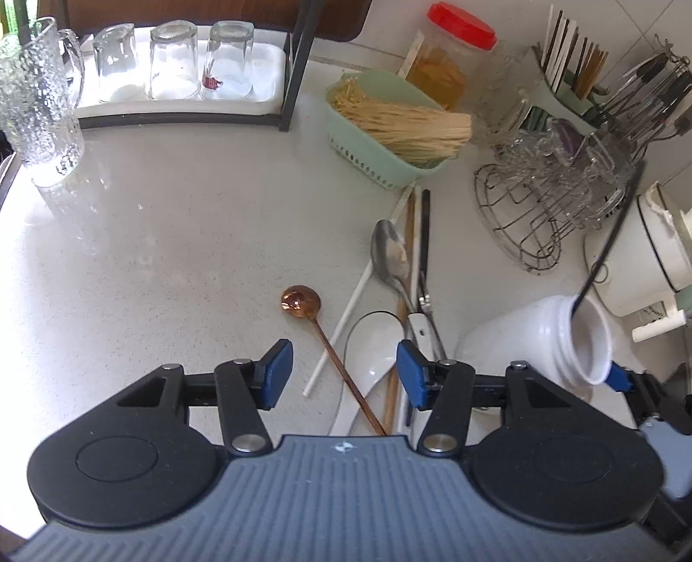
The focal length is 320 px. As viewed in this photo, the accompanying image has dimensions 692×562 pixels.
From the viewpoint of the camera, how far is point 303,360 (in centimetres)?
23.9

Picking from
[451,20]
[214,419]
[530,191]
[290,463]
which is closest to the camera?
[290,463]

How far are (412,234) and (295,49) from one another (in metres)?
0.215

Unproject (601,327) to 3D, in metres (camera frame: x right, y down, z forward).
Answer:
(0.203, 0.043, 0.194)

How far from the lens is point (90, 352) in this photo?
18.5 cm

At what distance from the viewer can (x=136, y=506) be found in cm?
3.2

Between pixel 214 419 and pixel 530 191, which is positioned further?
pixel 530 191

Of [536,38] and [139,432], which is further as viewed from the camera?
[536,38]

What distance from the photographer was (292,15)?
0.260 meters

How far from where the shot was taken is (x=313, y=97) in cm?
36.5

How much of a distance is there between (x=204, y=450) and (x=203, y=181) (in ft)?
0.894

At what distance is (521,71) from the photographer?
0.322 m

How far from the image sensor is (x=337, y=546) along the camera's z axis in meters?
0.032

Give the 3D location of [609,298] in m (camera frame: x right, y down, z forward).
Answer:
(0.422, 0.042, 0.389)

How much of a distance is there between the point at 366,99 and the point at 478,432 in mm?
345

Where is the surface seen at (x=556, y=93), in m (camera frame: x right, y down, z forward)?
(0.300, -0.254, 0.334)

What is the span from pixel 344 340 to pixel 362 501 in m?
0.215

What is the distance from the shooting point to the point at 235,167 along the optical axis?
0.946 feet

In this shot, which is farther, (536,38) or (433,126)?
(536,38)

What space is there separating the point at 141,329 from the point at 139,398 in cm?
16.7

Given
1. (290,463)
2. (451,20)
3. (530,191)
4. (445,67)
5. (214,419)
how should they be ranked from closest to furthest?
(290,463), (214,419), (451,20), (445,67), (530,191)

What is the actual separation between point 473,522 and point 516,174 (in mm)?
383

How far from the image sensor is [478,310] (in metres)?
0.310
